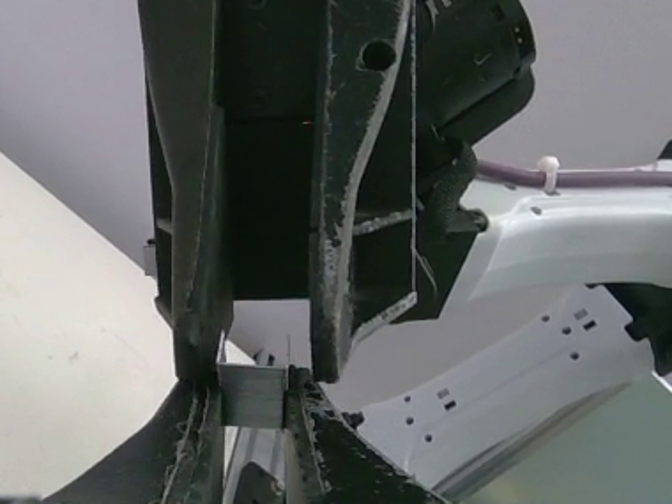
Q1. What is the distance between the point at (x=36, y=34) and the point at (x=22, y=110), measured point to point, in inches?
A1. ~3.2 inches

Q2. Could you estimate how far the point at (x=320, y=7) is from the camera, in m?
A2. ~0.187 metres

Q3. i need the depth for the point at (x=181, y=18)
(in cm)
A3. ~17.3 centimetres

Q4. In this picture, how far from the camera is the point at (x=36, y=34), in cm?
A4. ~69.8 centimetres

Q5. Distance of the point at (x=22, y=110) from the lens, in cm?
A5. ~72.2 centimetres

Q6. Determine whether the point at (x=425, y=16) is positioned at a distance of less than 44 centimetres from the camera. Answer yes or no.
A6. Yes

